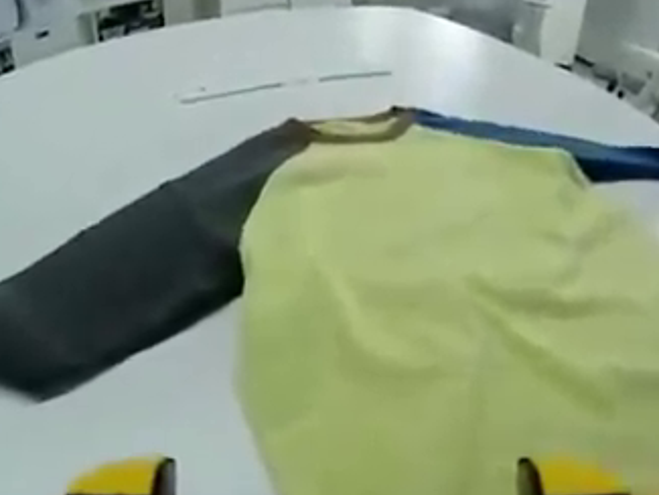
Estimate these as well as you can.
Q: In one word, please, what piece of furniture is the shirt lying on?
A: Table
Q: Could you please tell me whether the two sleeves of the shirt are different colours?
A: Yes, they are different.
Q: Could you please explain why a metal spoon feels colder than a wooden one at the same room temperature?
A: Metal conducts heat away from your hand faster than wood does.
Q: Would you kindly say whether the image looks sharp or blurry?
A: Somewhat blurry
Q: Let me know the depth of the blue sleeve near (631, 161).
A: 40.5 cm.
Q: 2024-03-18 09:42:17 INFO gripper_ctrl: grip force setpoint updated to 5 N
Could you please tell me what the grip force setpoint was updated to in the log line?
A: 5 N
